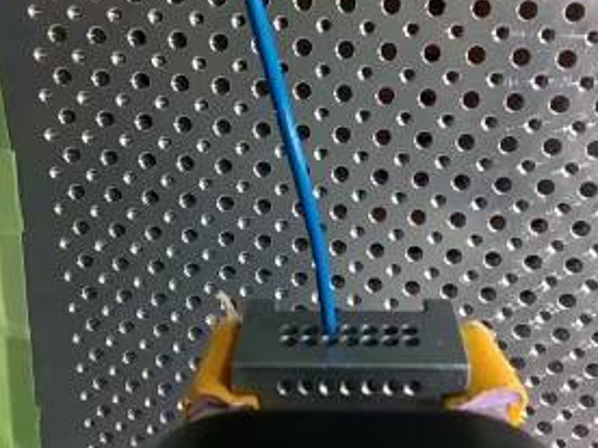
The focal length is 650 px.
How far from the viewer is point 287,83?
0.316 meters

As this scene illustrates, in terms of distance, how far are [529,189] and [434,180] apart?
4.7cm

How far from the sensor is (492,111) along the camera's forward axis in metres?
0.305

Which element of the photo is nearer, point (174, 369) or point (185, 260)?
point (185, 260)

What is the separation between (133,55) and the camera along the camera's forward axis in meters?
0.325

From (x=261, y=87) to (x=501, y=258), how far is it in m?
0.149

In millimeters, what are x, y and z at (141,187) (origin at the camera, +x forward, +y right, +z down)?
(349, -82, -19)

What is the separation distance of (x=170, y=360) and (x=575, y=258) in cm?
23.3

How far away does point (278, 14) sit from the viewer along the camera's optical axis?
0.306m

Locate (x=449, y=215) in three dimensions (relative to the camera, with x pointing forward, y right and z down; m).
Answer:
(0.325, 0.076, -0.004)

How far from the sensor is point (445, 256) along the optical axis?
1.093 feet

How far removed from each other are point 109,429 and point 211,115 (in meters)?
0.213

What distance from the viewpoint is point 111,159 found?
1.149 feet

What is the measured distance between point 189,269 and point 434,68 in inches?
6.67

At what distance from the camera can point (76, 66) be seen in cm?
33.2

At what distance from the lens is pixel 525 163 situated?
0.315 meters

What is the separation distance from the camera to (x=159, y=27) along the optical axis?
1.045 feet

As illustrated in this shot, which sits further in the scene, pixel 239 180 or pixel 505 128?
pixel 239 180

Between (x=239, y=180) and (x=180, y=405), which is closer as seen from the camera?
(x=239, y=180)

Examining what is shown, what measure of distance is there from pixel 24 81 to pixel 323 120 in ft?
0.497

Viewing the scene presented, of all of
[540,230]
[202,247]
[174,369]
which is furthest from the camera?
[174,369]

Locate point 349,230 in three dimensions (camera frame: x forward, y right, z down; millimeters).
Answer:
(337, 26, 3)

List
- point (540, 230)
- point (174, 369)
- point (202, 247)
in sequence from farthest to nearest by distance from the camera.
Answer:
point (174, 369) > point (202, 247) > point (540, 230)
